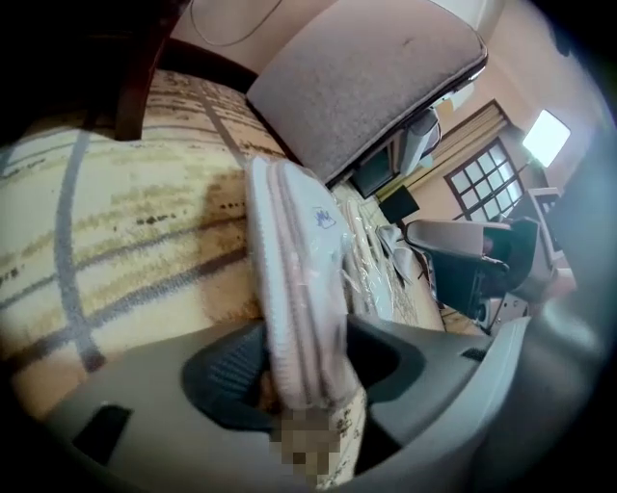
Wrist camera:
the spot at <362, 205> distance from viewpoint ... 716 millimeters
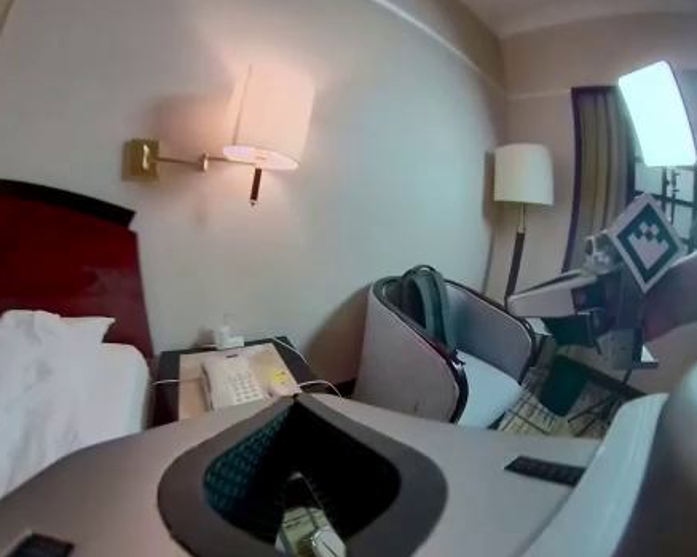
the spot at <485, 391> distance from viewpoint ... 974 millimeters
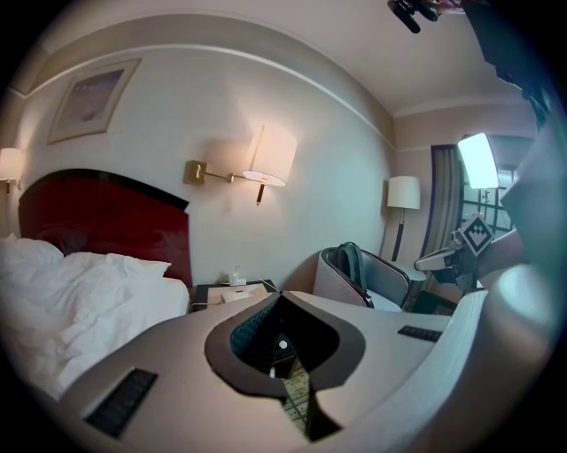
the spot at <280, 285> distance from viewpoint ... 1026 millimeters
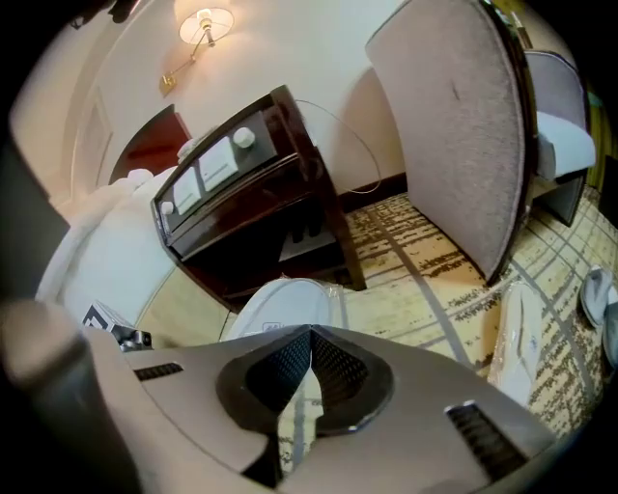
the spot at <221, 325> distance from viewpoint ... 478 millimeters
